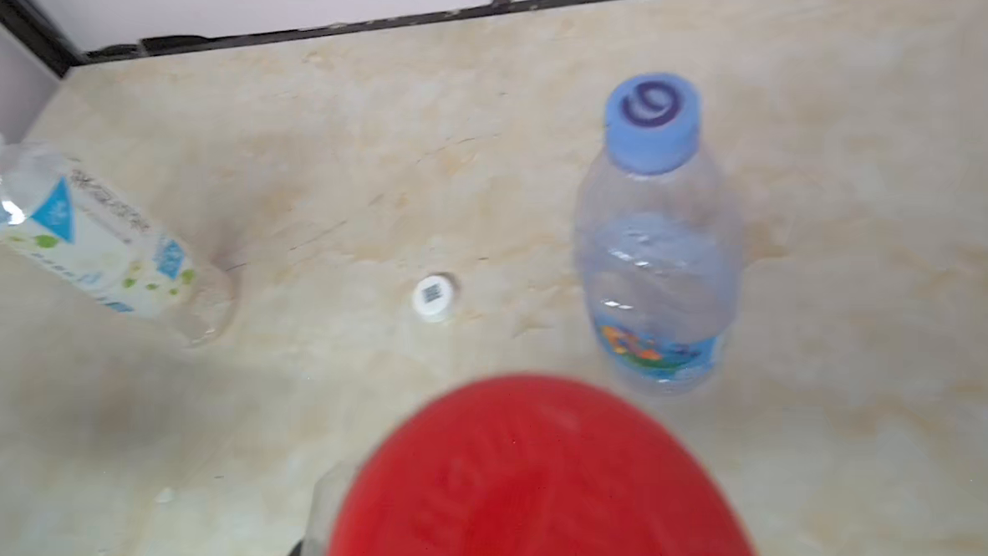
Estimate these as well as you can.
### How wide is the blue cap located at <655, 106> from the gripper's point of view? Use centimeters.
About 3 centimeters

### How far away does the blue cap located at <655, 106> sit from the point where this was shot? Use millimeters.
About 189 millimeters

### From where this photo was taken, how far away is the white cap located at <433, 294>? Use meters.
About 0.40 meters

